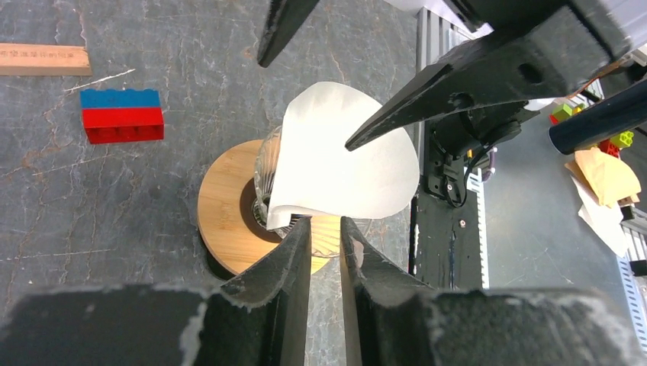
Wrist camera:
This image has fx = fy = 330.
Is it the case that the spot at pixel (x=368, y=234) lies farther from the camera than the spot at pixel (x=159, y=129)? Answer in JSON.

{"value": true}

Is it the case that the spot at pixel (x=543, y=248) lies farther from the camera than the spot at pixel (x=304, y=155)? Answer in JSON.

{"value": true}

Is it the case that the spot at pixel (x=561, y=81) lies farther from the camera than the spot at pixel (x=405, y=248)? Answer in JSON.

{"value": false}

please estimate depth for the spot at pixel (x=346, y=40)
In mm, please. Answer in JSON.

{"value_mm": 519}

